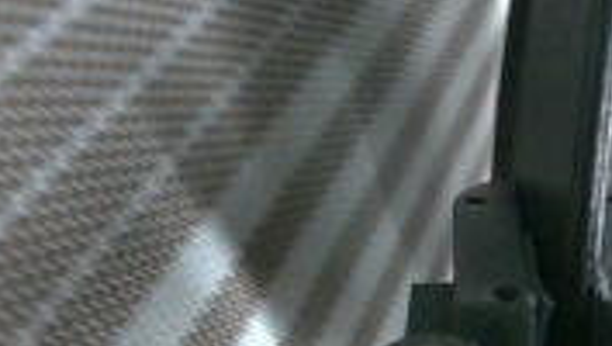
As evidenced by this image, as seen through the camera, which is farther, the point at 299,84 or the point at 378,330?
the point at 378,330

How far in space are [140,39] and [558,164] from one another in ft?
0.19

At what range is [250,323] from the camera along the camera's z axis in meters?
0.13

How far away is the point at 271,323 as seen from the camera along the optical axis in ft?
0.46

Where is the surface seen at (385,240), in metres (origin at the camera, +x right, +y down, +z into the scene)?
(0.019, 0.016, 0.175)

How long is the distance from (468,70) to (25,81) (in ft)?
0.47

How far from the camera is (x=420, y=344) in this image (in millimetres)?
73

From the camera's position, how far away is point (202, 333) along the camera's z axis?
0.404ft

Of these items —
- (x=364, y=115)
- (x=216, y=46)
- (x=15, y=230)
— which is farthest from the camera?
(x=364, y=115)

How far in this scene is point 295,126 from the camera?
0.14 m

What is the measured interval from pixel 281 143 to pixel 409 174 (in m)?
0.05

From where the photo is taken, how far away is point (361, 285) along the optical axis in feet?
0.55

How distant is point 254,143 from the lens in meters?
0.13

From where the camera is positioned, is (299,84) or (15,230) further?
(299,84)

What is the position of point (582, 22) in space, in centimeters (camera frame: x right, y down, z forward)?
(3.2, -1.7, 8.2)

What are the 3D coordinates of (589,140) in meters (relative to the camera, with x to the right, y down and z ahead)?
(0.033, -0.004, 0.082)

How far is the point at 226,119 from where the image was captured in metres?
0.12

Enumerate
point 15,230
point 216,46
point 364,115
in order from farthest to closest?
1. point 364,115
2. point 216,46
3. point 15,230

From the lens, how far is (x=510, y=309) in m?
0.08

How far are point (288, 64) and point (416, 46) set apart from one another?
0.05m

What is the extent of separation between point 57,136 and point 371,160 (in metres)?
0.08

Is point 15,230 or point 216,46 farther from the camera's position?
point 216,46

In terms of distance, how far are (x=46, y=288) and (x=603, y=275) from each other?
66mm
